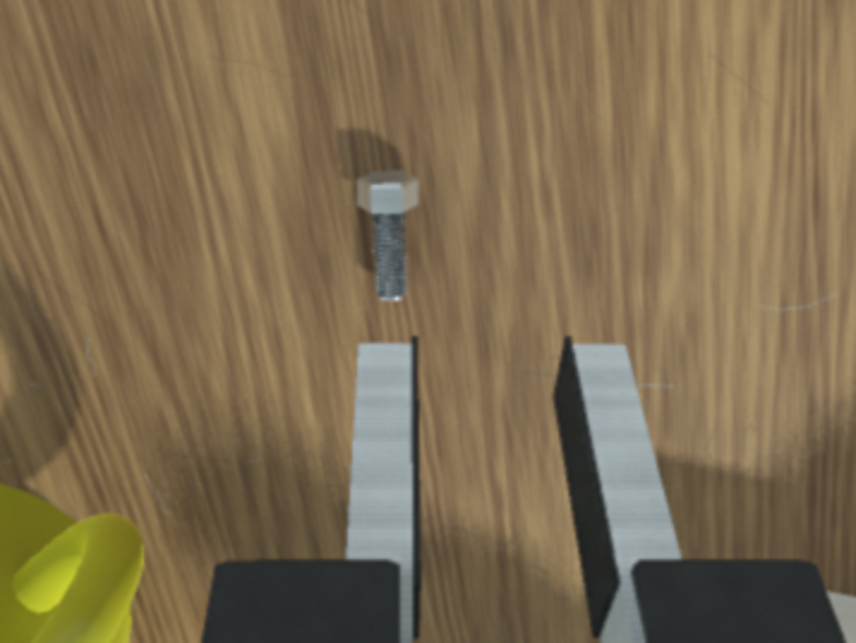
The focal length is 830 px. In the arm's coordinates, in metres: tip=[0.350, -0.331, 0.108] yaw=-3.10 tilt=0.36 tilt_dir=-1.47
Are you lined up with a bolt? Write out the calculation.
Bolt: pixel (389, 224)
Where the gripper would land: (464, 204)
Offset right in the image ≈ -0.013 m
Offset up in the image ≈ 0.000 m
Image right, in the arm's axes = (cos(yaw), sin(yaw)) = (cos(-3.10), sin(-3.10)) = (-0.999, -0.042)
Image up, in the arm's axes = (-sin(yaw), cos(yaw)) = (0.042, -0.999)
Move = offset right * image right + offset up * image up = -0.013 * (-0.999, -0.042) + 0.000 * (0.042, -0.999) = (0.013, 0.001) m
Target = tip + move = (0.350, -0.331) + (0.013, 0.001) = (0.363, -0.330) m
Distance to move = sqrt(0.013^2 + 0.001^2) = 0.013 m
Lined up (within 0.02 m)? 0.013 < 0.02, so yes
